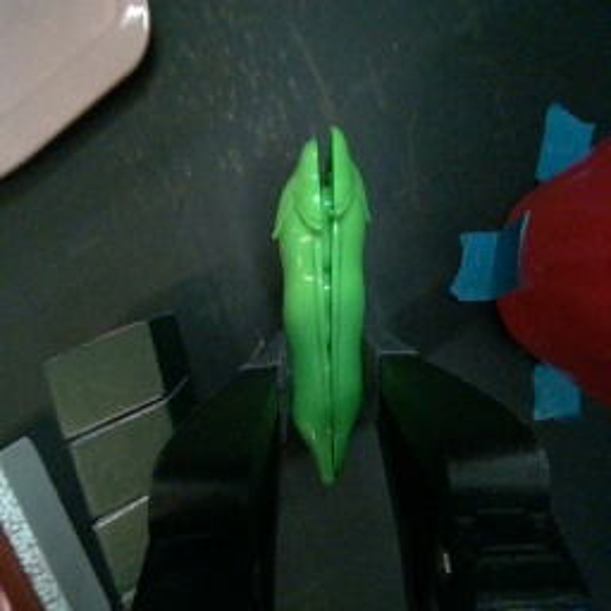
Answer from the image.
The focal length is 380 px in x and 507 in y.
Q: Tell me the distance from the viewpoint to the point at (x=535, y=77). Report lengths in centimetres.
A: Approximately 16.9 cm.
Q: how far is it the point at (x=588, y=39) to the point at (x=325, y=118)
Report lengths in centimetres.
A: Around 12.7 cm.
Q: how far is it the point at (x=115, y=528) to the point at (x=270, y=270)
Report lengths in centimetres.
A: Around 8.8 cm, point to point.
